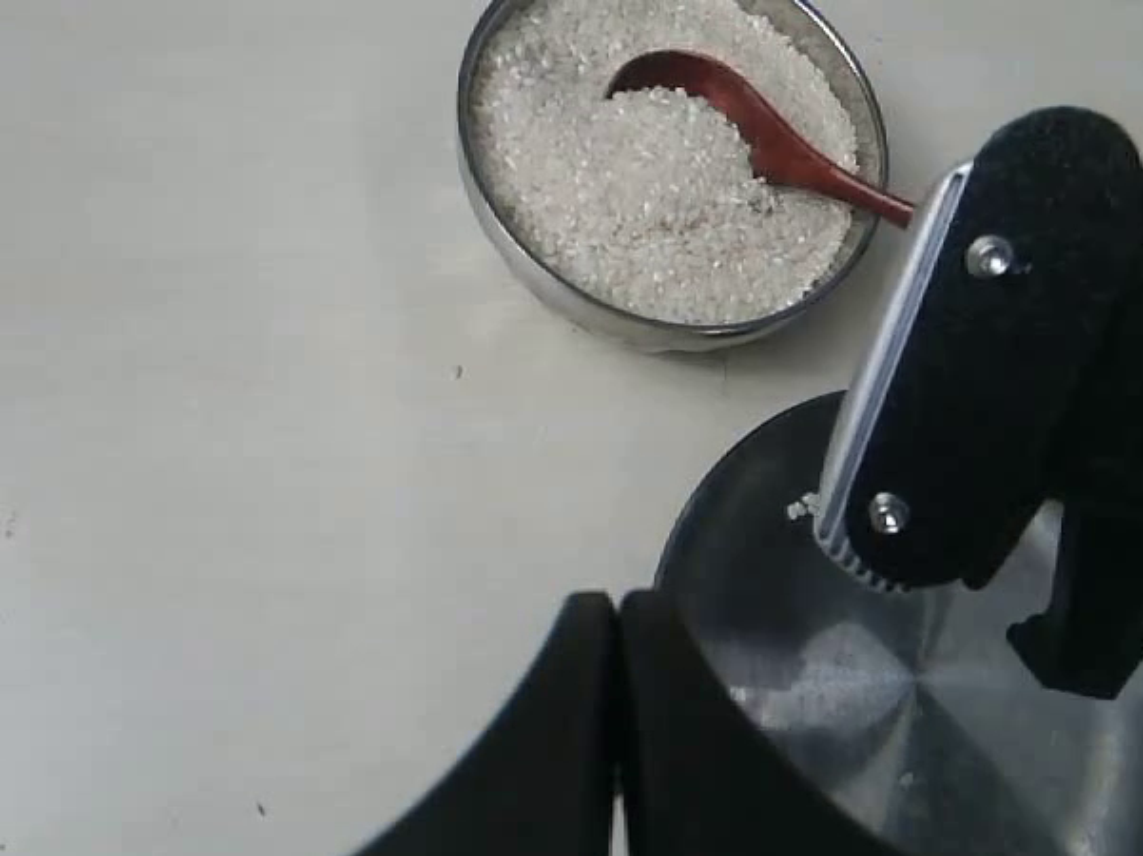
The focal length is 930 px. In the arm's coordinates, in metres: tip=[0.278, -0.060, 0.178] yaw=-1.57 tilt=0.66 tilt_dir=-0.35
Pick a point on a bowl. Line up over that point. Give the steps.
Bowl: pixel (573, 307)
Where the gripper would land: (455, 659)
Gap right in the picture ≈ 0.023 m
Gap up in the picture ≈ 0.098 m
Picture right, in the arm's axes = (cos(yaw), sin(yaw)) = (cos(-1.57), sin(-1.57)) = (0.001, -1.000)
Picture up, in the arm's axes = (-sin(yaw), cos(yaw)) = (1.000, 0.001)
Move = gap right × picture right + gap up × picture up = 0.023 × (0.001, -1.000) + 0.098 × (1.000, 0.001) = (0.098, -0.023) m
Goal = tip + move = (0.278, -0.060) + (0.098, -0.023) = (0.376, -0.083) m
Length of the move = √(0.098² + (-0.023)²) = 0.101 m
Lined up before the move (within 0.02 m)? 0.101 ≥ 0.02, so no
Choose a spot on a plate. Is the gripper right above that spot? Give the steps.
Plate: pixel (932, 780)
Where the gripper would land: (455, 659)
Gap right in the picture ≈ 0.159 m
Gap up in the picture ≈ -0.038 m
Picture right, in the arm's axes = (cos(yaw), sin(yaw)) = (cos(-1.57), sin(-1.57)) = (0.001, -1.000)
Picture up, in the arm's axes = (-sin(yaw), cos(yaw)) = (1.000, 0.001)
Move = gap right × picture right + gap up × picture up = 0.159 × (0.001, -1.000) + (-0.038) × (1.000, 0.001) = (-0.038, -0.159) m
Goal = tip + move = (0.278, -0.060) + (-0.038, -0.159) = (0.240, -0.219) m
Length of the move = √((-0.038)² + (-0.159)²) = 0.163 m
Lined up (within 0.02 m)? 0.163 ≥ 0.02, so no
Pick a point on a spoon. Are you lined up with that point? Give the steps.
Spoon: pixel (733, 105)
Where the gripper would land: (455, 659)
Gap right in the picture ≈ 0.076 m
Gap up in the picture ≈ 0.174 m
Picture right, in the arm's axes = (cos(yaw), sin(yaw)) = (cos(-1.57), sin(-1.57)) = (0.001, -1.000)
Picture up, in the arm's axes = (-sin(yaw), cos(yaw)) = (1.000, 0.001)
Move = gap right × picture right + gap up × picture up = 0.076 × (0.001, -1.000) + 0.174 × (1.000, 0.001) = (0.174, -0.076) m
Goal = tip + move = (0.278, -0.060) + (0.174, -0.076) = (0.452, -0.136) m
Length of the move = √(0.174² + (-0.076)²) = 0.190 m
Lined up (within 0.02 m)? 0.190 ≥ 0.02, so no
